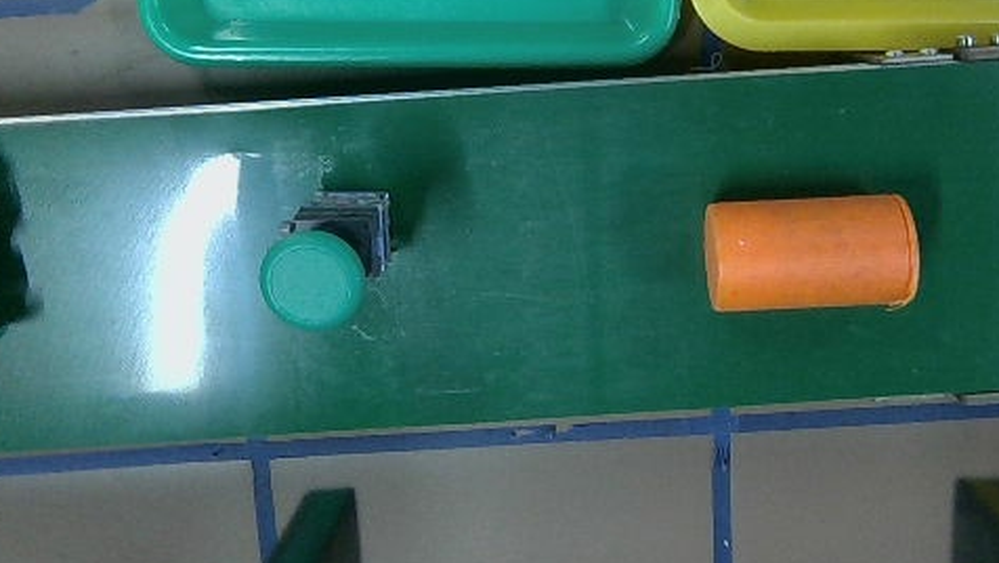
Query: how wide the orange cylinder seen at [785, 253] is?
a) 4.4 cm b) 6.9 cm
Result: a
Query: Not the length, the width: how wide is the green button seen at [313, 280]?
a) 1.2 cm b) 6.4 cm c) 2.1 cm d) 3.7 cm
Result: d
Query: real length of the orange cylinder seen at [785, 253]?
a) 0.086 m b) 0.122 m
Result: a
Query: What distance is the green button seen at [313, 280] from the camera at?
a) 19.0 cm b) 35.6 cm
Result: b
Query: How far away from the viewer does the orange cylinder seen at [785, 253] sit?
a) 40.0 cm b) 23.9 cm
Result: a
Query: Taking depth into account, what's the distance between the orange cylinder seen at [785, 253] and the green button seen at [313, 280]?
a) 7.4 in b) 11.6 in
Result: a
